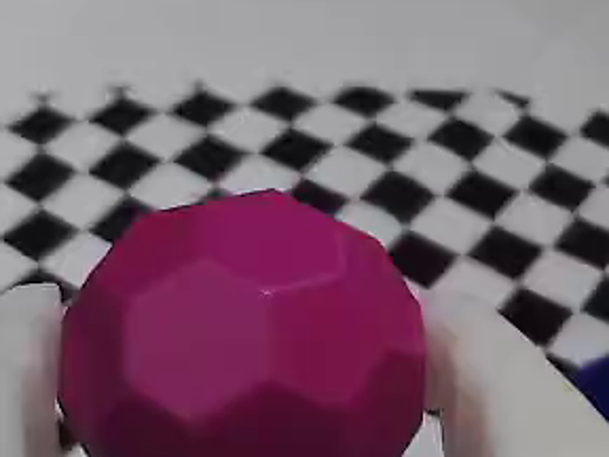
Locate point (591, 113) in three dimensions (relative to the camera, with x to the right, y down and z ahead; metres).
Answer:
(0.103, -0.040, 0.407)

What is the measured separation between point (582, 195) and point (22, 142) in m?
0.189

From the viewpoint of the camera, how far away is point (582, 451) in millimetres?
89

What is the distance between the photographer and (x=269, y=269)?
10.9 centimetres

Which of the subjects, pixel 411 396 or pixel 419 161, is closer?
pixel 411 396

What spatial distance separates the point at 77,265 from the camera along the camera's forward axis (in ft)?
1.120

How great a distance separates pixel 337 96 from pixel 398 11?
6.7 cm

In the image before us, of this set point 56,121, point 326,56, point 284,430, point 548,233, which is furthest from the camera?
point 326,56

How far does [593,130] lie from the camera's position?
0.399 m

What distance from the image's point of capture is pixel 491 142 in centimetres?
39.3

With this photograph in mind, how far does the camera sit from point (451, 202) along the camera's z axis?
14.49 inches

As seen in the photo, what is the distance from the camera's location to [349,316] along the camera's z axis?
10.9 centimetres

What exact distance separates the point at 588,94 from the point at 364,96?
0.084 meters

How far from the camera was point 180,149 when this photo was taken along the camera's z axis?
0.385 metres

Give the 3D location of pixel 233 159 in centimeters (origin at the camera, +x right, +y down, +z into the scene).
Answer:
(-2.3, -2.2, 38.1)

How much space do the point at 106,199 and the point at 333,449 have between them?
0.268m

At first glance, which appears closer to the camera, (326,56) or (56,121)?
(56,121)

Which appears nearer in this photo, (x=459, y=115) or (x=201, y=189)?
(x=201, y=189)

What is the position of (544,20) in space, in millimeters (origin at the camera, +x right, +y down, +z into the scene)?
(97, -83, 457)

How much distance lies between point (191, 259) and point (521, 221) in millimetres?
263

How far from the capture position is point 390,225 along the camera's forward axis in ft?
1.174

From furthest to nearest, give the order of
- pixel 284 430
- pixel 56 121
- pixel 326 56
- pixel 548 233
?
pixel 326 56
pixel 56 121
pixel 548 233
pixel 284 430

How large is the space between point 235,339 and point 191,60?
1.088 feet
